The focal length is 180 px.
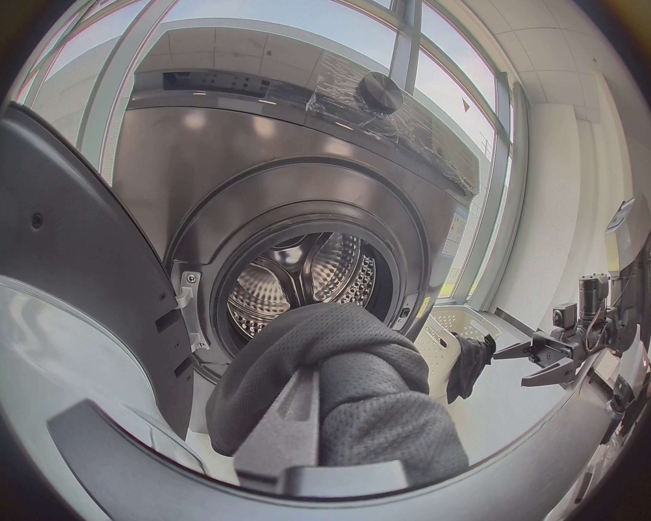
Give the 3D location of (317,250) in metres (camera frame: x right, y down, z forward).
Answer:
(-0.025, -0.031, 0.540)

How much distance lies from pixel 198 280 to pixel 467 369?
73.2 centimetres

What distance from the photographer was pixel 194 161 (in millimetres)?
137

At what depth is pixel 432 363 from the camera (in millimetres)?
539

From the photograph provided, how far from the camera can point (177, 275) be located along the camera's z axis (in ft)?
0.563

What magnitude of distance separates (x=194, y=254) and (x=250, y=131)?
147 millimetres

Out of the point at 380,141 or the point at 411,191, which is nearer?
the point at 380,141

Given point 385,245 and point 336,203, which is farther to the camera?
point 385,245

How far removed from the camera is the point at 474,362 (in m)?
0.413

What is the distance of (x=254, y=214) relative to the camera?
18.4 cm

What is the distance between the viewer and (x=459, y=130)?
23.2cm

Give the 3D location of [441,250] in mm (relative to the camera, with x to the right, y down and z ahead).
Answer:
(230, -18, 310)

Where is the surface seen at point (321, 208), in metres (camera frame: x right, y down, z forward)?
(-0.005, -0.063, 0.209)

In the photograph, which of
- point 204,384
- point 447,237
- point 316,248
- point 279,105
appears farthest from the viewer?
point 316,248

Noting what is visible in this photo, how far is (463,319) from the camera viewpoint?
73.3 centimetres

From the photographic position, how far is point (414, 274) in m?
0.311

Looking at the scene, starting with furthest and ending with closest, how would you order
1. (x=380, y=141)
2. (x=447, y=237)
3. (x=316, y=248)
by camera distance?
(x=316, y=248) → (x=447, y=237) → (x=380, y=141)

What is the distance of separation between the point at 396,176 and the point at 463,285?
1.978 m

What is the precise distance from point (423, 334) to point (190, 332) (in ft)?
2.383

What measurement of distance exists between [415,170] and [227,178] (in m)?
0.243

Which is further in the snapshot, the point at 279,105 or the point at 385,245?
the point at 385,245

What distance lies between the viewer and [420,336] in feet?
2.022

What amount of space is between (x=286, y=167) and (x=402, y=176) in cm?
15.6
